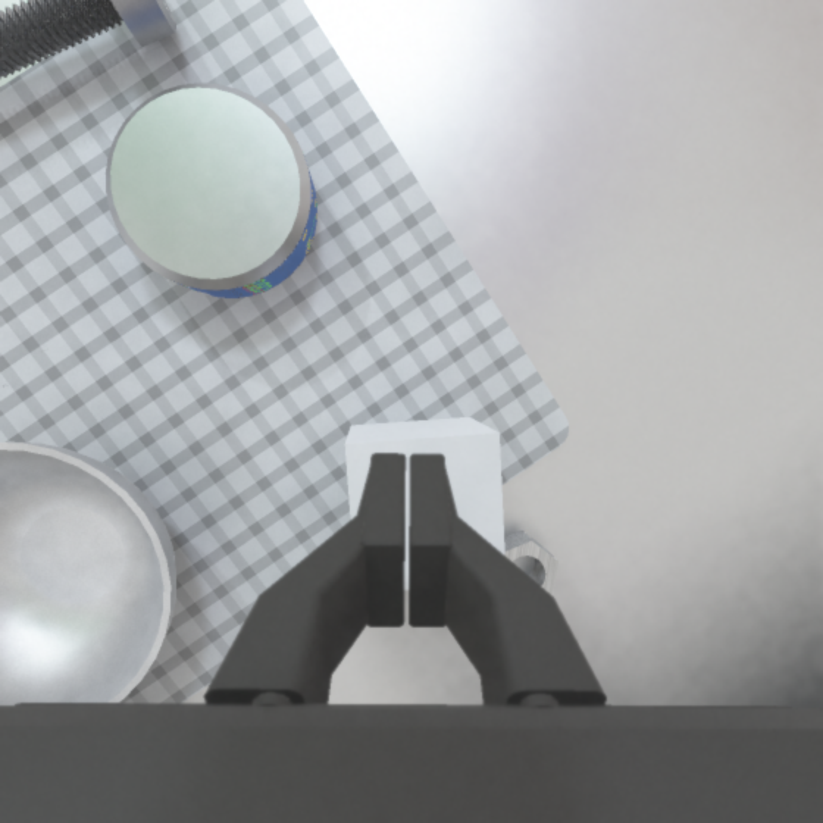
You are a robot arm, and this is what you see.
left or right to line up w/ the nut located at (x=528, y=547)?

right

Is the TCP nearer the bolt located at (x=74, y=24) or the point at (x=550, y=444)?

the point at (x=550, y=444)

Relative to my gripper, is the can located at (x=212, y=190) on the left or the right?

left

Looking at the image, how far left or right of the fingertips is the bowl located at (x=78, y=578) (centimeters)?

left: 16.5 cm

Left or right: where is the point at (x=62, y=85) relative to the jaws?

left

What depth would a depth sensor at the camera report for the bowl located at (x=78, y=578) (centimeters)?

approx. 25.0 cm

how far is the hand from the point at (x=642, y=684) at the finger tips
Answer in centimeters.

approx. 24.8 cm

